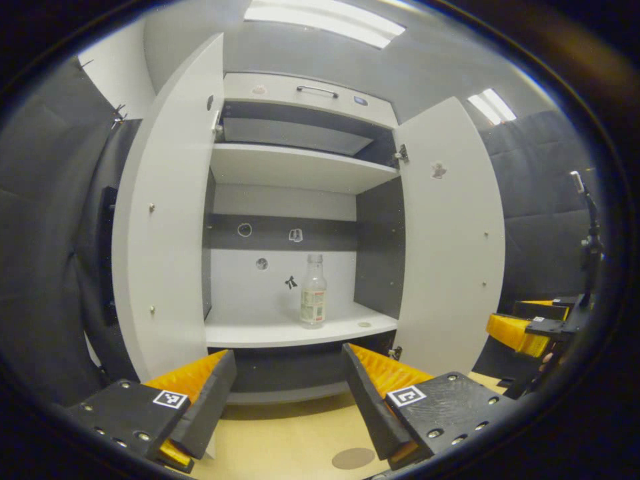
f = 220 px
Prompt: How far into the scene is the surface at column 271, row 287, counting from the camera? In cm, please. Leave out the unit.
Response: 67.6

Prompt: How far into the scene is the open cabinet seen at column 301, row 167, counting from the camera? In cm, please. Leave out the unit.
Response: 53.0

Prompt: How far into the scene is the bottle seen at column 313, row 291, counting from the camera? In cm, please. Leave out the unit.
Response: 50.0

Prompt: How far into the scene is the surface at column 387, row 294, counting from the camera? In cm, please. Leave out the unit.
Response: 60.8

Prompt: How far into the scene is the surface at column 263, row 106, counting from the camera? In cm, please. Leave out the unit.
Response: 43.8

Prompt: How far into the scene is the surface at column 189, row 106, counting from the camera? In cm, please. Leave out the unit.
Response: 17.9

